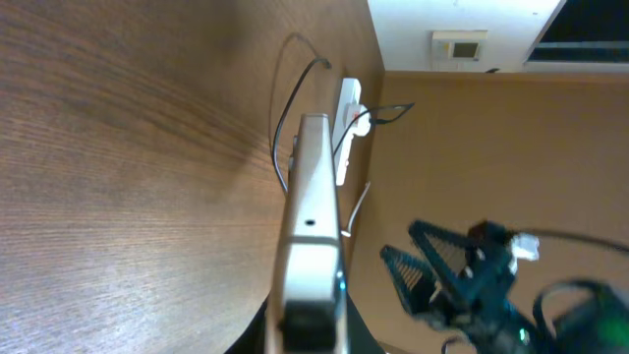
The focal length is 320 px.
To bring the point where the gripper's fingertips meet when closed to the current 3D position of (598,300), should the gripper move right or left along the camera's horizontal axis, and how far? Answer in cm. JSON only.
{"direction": "right", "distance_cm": 24.0}

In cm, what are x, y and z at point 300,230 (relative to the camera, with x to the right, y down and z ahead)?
(-0.4, 1.3, 8.0)

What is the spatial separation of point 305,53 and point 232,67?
0.559ft

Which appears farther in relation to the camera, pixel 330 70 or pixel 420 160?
pixel 420 160

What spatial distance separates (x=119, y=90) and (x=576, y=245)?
99.2 cm

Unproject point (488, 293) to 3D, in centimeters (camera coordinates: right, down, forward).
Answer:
(15.2, 10.1, 27.7)

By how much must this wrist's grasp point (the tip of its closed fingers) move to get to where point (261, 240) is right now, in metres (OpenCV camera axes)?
(-0.066, 0.046, 0.309)

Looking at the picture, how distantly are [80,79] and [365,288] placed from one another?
90.7 centimetres

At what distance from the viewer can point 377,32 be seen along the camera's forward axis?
803mm

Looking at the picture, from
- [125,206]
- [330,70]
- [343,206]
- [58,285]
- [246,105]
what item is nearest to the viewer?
[58,285]

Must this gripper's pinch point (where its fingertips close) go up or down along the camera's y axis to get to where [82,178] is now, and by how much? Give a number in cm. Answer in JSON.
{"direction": "up", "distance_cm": 3.3}

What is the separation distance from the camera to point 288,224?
0.271 ft

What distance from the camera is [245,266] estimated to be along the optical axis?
0.375 metres

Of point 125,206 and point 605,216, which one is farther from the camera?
point 605,216

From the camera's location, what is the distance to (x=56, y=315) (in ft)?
0.599

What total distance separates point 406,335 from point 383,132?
59.8cm

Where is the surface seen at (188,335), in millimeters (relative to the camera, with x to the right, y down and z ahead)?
(-118, 147, 295)

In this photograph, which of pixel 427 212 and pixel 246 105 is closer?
pixel 246 105

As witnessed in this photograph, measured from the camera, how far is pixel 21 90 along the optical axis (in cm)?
15.2

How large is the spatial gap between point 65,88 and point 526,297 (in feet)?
3.220

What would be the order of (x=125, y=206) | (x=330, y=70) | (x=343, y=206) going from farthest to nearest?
(x=343, y=206) > (x=330, y=70) > (x=125, y=206)

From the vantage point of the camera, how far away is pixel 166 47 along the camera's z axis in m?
0.226

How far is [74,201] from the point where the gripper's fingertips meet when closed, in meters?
0.165

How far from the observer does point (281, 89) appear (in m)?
0.394

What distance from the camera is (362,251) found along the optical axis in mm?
972

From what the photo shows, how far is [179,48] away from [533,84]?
3.192ft

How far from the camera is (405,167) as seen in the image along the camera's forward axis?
0.966 metres
